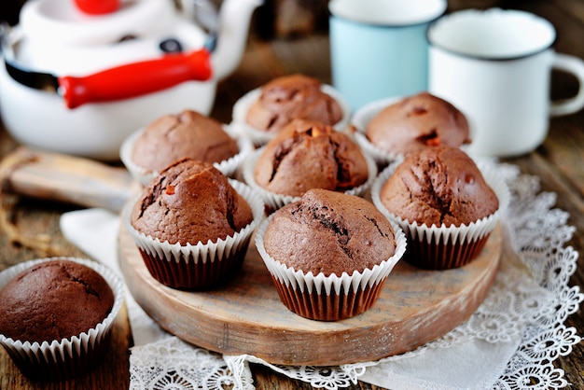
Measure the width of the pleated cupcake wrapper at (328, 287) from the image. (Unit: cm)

Measured across, the pleated cupcake wrapper at (328, 287) comes to 6.0 cm.

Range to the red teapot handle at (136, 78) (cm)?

From the lens, the red teapot handle at (136, 78) is about 74.3 cm away.

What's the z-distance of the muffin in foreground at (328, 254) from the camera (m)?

The muffin in foreground at (328, 254) has a depth from the camera of 0.573 m.

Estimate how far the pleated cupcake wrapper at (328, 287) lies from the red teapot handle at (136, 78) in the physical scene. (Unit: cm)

The vector from the red teapot handle at (136, 78) to the pleated cupcake wrapper at (328, 287) has a length of 24.0 cm.

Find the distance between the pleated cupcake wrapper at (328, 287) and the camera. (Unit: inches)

The distance between the lens and the pleated cupcake wrapper at (328, 287) is 22.6 in.

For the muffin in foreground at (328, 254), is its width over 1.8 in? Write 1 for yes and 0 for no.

1

